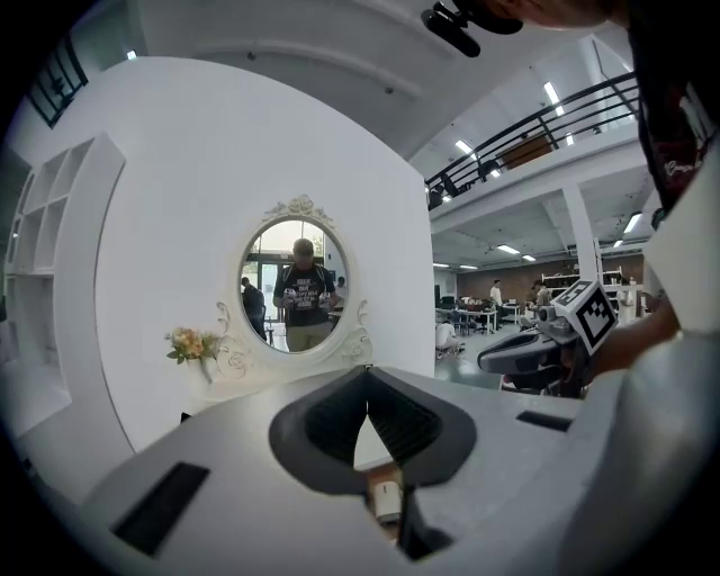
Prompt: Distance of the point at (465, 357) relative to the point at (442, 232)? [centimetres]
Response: 283.7

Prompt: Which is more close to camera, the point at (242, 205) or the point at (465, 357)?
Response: point at (242, 205)

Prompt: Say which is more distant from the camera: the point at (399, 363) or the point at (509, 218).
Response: point at (509, 218)

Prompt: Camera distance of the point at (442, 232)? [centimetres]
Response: 341.9

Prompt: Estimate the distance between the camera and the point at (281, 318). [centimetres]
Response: 64.7

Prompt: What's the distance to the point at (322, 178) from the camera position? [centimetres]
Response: 71.9

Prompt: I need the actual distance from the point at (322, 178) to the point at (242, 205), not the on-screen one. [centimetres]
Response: 38.2

